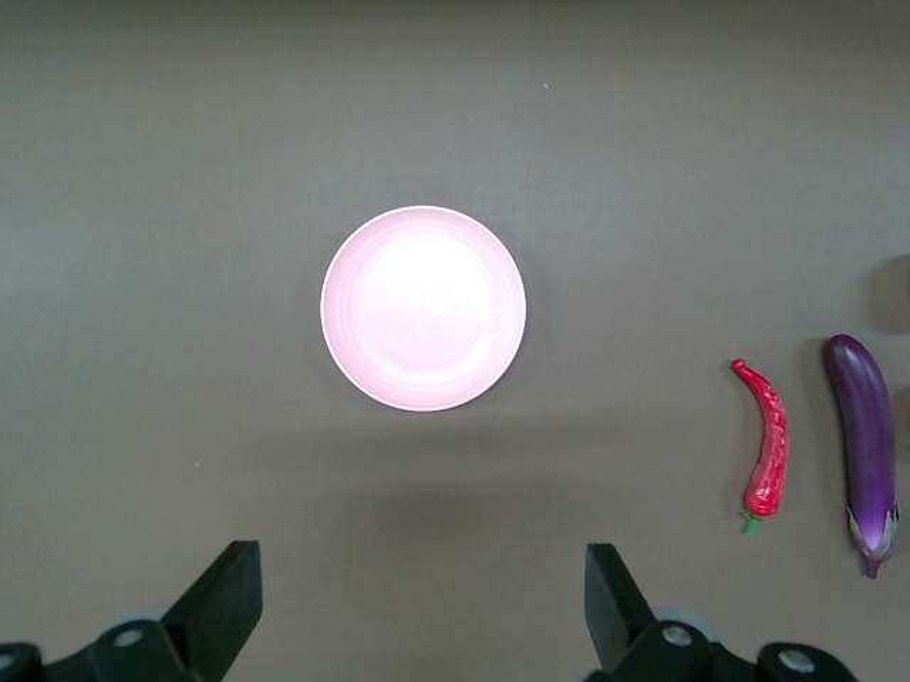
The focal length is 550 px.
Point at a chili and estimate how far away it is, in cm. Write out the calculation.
Pixel: (769, 442)
Endpoints: (757, 371), (771, 515)
Span in the image = √((771 - 757)² + (515 - 371)²) = 145 px
Physical span ≈ 14.3 cm
Distance = focal length · physical span / span in the image = 550 · 14.3 / 145 = 54.2 cm
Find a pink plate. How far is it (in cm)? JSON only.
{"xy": [421, 309], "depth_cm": 54.7}
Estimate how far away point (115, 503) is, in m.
0.567
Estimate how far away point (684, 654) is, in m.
0.098
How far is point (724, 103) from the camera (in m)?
0.536
